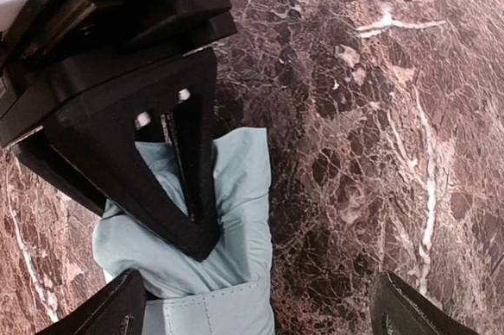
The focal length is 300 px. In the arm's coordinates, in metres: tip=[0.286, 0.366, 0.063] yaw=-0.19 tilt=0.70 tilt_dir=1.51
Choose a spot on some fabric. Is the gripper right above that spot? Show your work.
Fabric: pixel (215, 303)
Going straight down, the gripper lands at: (260, 283)
Error right in the picture ~ -0.015 m
Error up in the picture ~ -0.005 m
Picture right, in the arm's axes = (cos(yaw), sin(yaw)) = (cos(-0.19), sin(-0.19)) = (0.982, -0.189)
Picture up, in the arm's axes = (-sin(yaw), cos(yaw)) = (0.189, 0.982)
Move = error right * picture right + error up * picture up = -0.015 * (0.982, -0.189) + (-0.005) * (0.189, 0.982) = (-0.016, -0.002) m
Target = tip + move = (0.286, 0.366) + (-0.016, -0.002) = (0.270, 0.364) m
Distance to move = sqrt((-0.016)**2 + (-0.002)**2) = 0.016 m
Lined up (within 0.02 m)? 0.016 < 0.02, so yes
